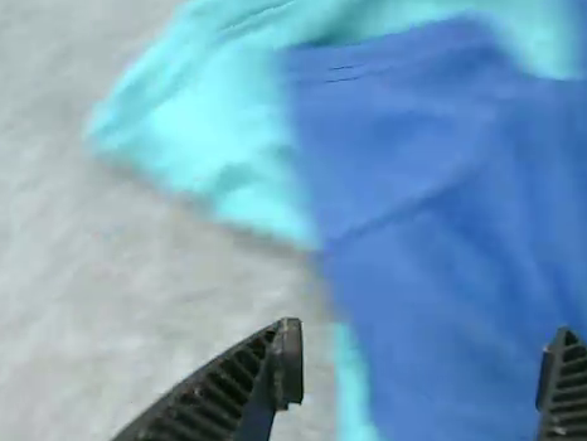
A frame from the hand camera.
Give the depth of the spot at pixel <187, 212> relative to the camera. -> Approximately 282 millimeters.
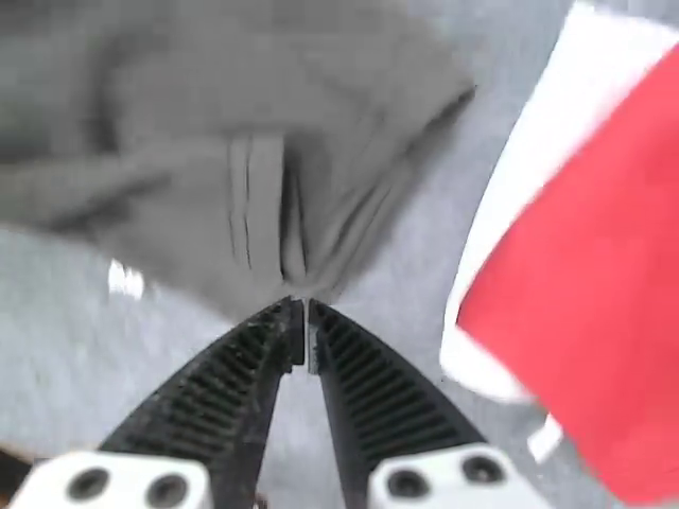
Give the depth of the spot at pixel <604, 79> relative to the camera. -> Approximately 170 millimeters.
